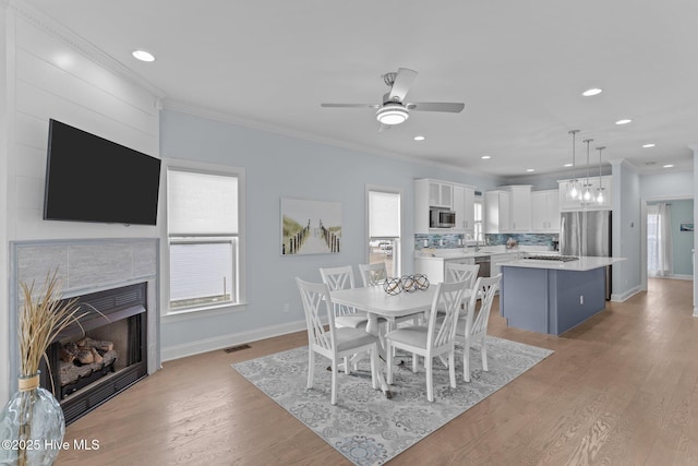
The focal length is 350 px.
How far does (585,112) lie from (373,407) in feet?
13.1

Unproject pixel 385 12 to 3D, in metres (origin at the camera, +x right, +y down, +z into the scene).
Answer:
(0.23, -1.40, 2.25)

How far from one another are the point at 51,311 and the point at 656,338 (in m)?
6.28

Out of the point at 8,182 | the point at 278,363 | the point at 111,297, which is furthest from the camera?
the point at 278,363

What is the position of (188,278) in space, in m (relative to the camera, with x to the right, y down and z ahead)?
(-1.82, 0.52, 4.00)

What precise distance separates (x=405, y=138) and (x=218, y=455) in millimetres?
4457

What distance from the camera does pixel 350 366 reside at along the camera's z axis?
347 centimetres

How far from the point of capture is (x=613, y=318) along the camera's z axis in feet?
18.4

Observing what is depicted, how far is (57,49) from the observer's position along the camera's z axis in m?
2.52

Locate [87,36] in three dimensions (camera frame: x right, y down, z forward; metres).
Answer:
(-1.91, -1.44, 2.59)

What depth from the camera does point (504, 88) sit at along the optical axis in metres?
3.43

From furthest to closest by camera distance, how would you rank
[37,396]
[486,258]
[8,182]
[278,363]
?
[486,258], [278,363], [8,182], [37,396]

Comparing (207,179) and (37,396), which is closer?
(37,396)

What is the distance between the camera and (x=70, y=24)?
8.04 ft

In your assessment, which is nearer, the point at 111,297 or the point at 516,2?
the point at 516,2

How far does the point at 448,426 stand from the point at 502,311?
3.25 metres

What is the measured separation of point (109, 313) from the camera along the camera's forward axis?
2.98 metres

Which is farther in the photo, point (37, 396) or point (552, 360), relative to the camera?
point (552, 360)

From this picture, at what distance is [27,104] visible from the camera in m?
2.33

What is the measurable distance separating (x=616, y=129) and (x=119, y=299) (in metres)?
6.20

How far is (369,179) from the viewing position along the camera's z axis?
581 cm

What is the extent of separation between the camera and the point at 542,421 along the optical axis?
2605 millimetres

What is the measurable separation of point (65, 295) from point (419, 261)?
527 cm
